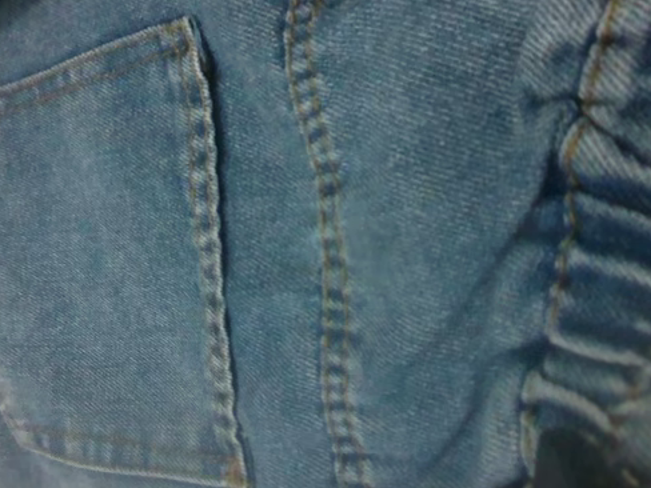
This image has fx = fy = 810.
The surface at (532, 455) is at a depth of 122 millimetres.
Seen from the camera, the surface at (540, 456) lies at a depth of 118 millimetres.
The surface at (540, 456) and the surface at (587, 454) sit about 6 millimetres from each other.
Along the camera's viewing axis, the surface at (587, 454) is 116 millimetres out.
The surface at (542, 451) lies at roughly 119 millimetres from the camera.
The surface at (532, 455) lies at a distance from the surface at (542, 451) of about 3 millimetres.
